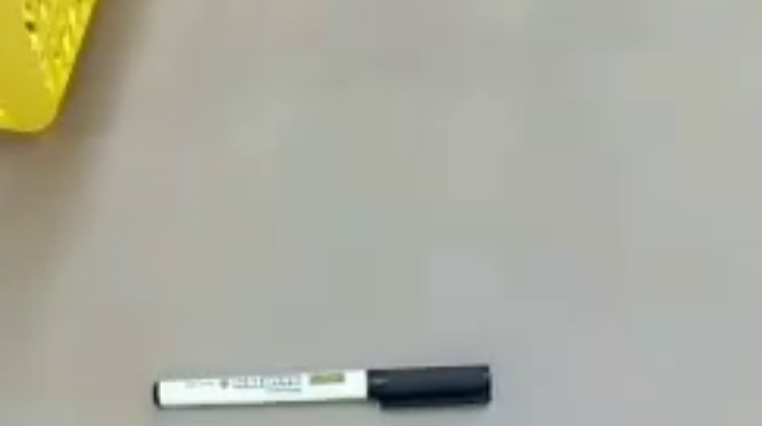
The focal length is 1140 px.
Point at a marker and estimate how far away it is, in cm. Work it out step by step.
Position in the image: (390, 383)
Edges: (155, 398), (490, 384)
Apparent size = √((490 - 155)² + (398 - 384)²) = 335 px
True size ≈ 13.7 cm
Depth = focal length × true size / apparent size = 1140 × 13.7 / 335 = 46.6 cm
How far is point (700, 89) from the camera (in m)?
0.479
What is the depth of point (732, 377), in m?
0.439
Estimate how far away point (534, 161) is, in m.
0.480
